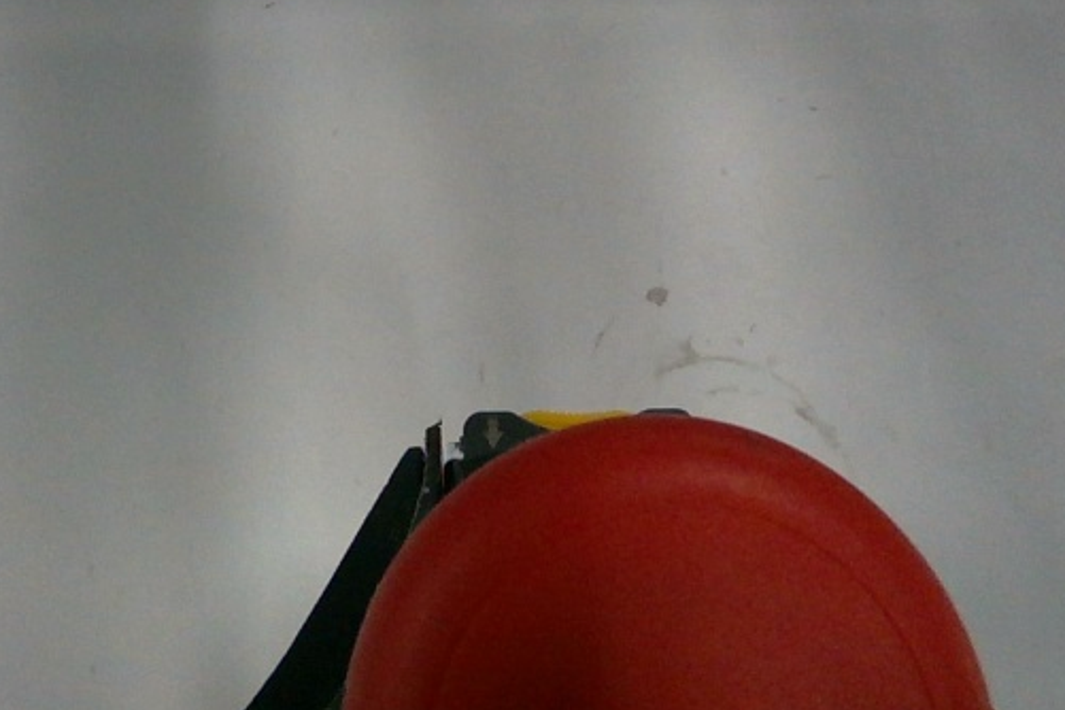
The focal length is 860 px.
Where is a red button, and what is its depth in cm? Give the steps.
Position in the image: (660, 615)
Edge pixels: (373, 598), (949, 598)
Apparent size = 949 - 373 = 576 px
Actual size ≈ 4.3 cm
Depth = focal length * actual size / apparent size = 860 * 4.3 / 576 = 6.4 cm
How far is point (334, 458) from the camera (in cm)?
20.3
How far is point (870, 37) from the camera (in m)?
0.264
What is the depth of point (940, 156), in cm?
24.9
